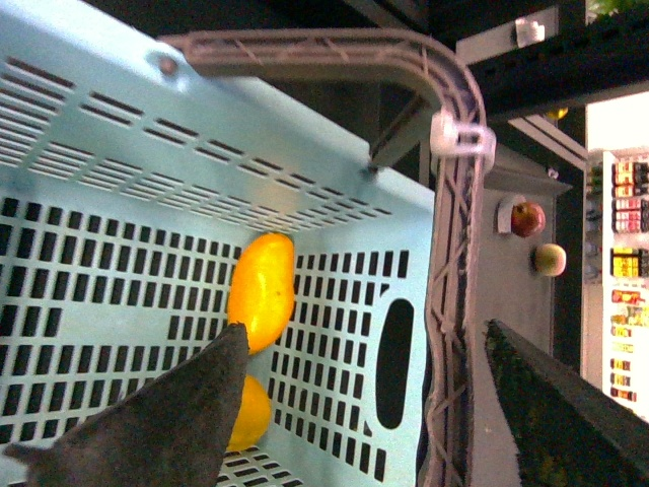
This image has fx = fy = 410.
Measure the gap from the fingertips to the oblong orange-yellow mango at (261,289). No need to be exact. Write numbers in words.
Twenty-eight centimetres
